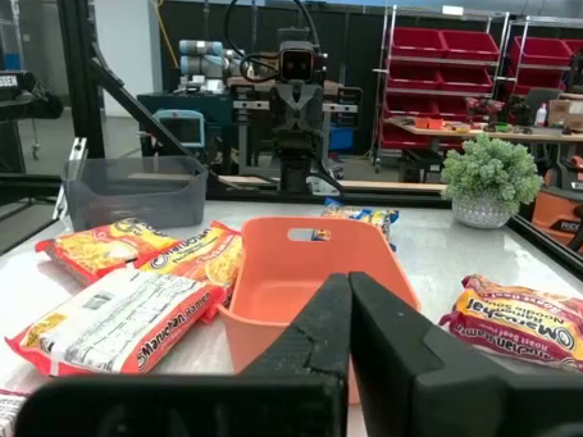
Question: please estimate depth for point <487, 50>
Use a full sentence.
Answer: Measured from the camera, point <487, 50> is 4.13m away.

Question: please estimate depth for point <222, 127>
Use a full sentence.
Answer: Measured from the camera, point <222, 127> is 2.73m away.

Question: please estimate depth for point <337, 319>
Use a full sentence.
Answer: Measured from the camera, point <337, 319> is 0.08m away.

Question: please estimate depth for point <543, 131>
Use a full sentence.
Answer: Measured from the camera, point <543, 131> is 3.04m away.

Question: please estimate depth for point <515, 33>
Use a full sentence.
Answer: Measured from the camera, point <515, 33> is 4.09m away.

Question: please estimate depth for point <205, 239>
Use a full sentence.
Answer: Measured from the camera, point <205, 239> is 0.50m away.

